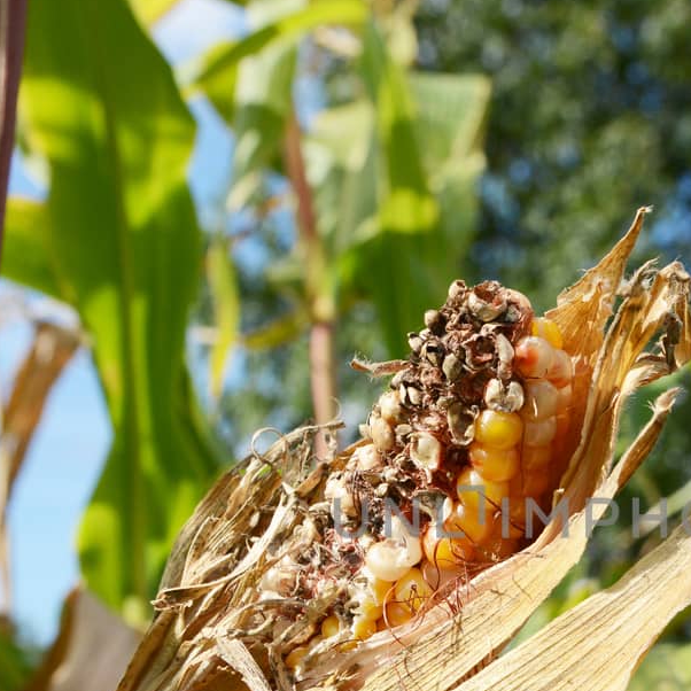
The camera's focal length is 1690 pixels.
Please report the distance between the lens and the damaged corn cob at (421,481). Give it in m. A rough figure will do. 0.36 m
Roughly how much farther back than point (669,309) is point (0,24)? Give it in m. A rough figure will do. 0.07 m
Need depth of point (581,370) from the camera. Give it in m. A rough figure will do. 0.37 m
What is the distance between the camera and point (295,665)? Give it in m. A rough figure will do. 0.36 m
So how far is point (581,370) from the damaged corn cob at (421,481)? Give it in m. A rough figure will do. 0.04 m
